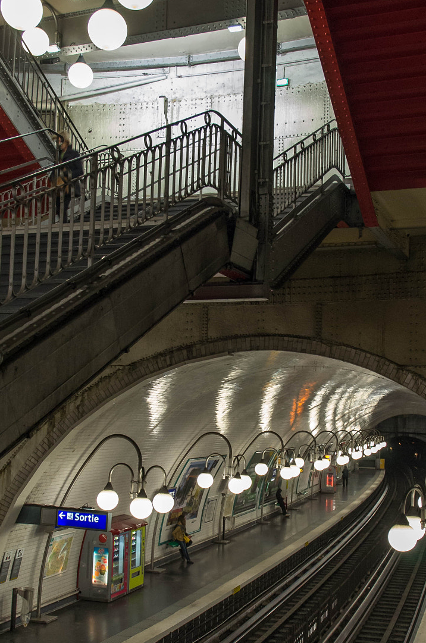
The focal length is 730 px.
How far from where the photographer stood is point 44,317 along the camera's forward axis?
4.97 metres

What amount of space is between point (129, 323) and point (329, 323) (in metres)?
5.81

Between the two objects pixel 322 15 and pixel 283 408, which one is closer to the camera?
pixel 322 15

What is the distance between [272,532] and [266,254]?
1822 cm

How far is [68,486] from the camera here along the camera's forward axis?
14.3 meters

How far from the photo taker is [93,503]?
15739 mm

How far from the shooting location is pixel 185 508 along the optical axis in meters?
19.6

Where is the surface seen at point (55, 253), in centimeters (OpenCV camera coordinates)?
(-156, -66, 733)

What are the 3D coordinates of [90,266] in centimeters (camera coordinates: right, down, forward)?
(-95, -42, 577)

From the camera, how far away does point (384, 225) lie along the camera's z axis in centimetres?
997

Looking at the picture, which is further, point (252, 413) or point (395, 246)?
point (252, 413)

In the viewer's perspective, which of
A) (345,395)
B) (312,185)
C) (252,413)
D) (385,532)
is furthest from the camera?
(385,532)

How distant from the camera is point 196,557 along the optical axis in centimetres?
2006

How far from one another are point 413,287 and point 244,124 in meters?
3.95

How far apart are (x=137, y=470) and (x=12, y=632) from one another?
456cm

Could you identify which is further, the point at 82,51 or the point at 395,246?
the point at 82,51

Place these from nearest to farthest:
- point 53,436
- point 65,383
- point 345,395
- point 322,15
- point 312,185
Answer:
point 65,383, point 322,15, point 312,185, point 53,436, point 345,395

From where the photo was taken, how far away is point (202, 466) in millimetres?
19515

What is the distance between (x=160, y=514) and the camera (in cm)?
1842

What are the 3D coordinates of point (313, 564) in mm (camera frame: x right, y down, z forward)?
(2904, 7008, 20469)

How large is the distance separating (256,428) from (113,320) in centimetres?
1616

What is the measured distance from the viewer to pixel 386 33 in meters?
7.28

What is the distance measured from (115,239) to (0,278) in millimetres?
1150
